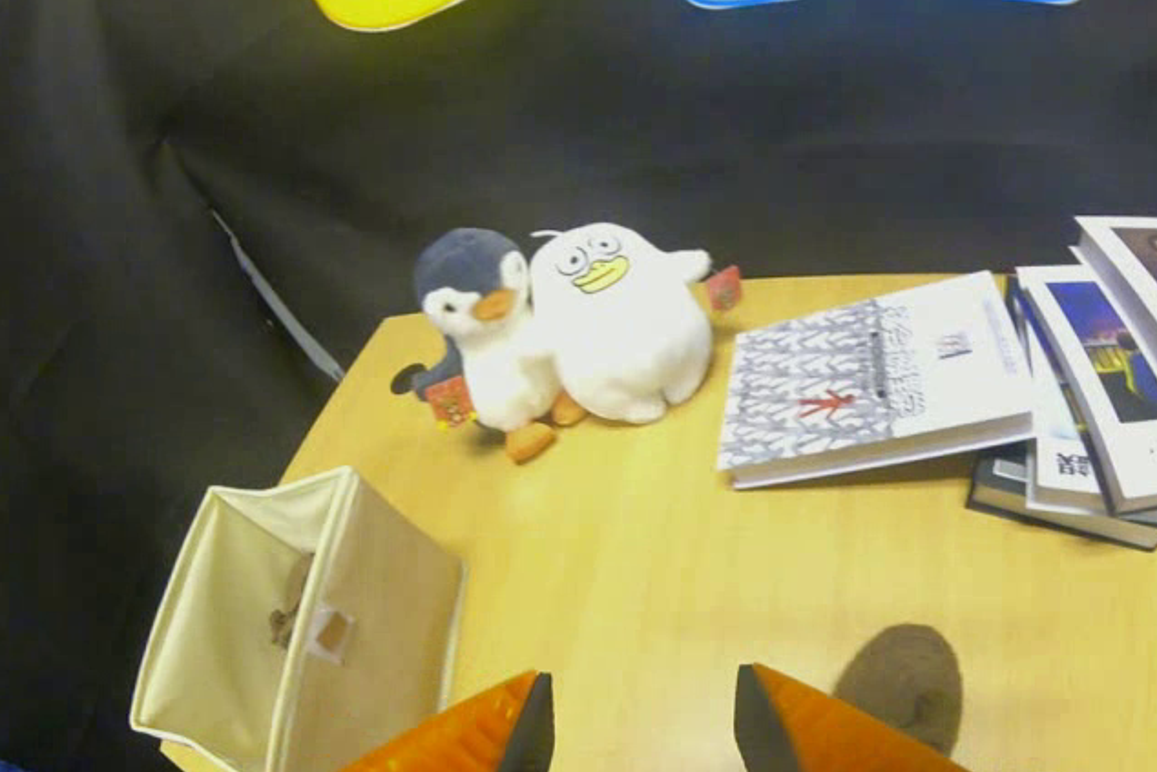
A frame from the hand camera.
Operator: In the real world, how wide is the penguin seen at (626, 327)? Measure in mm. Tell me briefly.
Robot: Measured across, the penguin seen at (626, 327) comes to 148 millimetres.
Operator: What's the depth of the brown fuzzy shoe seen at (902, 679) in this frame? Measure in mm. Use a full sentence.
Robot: The distance from the camera to the brown fuzzy shoe seen at (902, 679) is 289 millimetres.
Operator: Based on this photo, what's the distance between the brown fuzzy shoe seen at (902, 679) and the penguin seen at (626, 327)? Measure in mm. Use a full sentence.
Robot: As the crow flies, the brown fuzzy shoe seen at (902, 679) to the penguin seen at (626, 327) is 369 millimetres.
